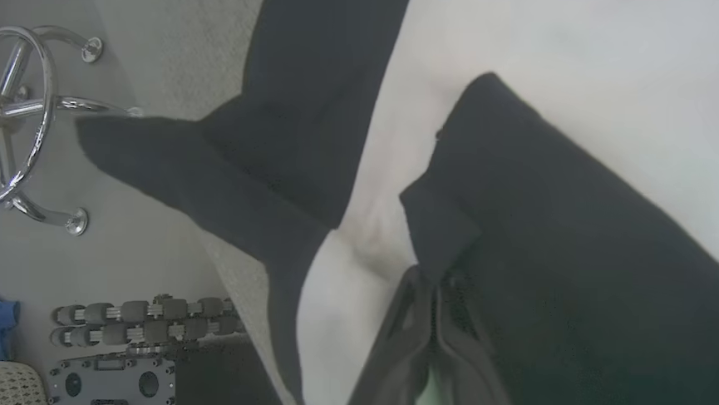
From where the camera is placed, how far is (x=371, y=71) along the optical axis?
0.147 m

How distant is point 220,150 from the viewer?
169 mm

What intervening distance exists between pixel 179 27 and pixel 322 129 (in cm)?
9.6

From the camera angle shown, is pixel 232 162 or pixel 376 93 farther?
pixel 232 162

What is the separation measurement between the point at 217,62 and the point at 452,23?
0.346ft

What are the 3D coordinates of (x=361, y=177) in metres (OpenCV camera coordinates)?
(0.001, -0.008, 0.146)

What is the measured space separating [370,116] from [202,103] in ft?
0.292

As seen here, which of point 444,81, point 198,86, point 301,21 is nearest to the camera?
point 444,81

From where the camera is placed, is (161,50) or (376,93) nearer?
(376,93)

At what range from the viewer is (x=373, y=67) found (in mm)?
147

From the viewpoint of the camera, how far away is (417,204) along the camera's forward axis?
13.2 cm

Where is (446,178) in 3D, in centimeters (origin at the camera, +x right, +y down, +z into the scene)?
(2.8, -0.8, 12.9)

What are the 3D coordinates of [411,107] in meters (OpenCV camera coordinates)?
(0.018, -0.032, 0.139)

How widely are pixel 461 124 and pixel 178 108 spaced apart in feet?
0.457

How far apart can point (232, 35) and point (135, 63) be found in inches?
2.62

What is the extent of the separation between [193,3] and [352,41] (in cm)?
8.9

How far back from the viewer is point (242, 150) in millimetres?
167

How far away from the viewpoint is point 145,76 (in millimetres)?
216

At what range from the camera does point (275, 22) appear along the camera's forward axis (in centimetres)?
16.5

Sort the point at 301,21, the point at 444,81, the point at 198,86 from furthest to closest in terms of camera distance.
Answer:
the point at 198,86 → the point at 301,21 → the point at 444,81

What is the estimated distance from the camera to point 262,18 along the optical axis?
0.171 metres

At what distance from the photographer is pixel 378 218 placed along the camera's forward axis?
13.8cm
